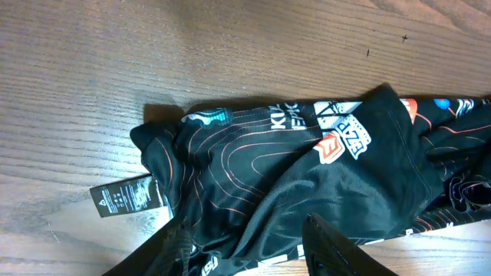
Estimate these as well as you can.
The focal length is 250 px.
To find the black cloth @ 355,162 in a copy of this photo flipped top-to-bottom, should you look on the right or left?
Right
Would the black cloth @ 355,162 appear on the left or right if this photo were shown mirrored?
Left
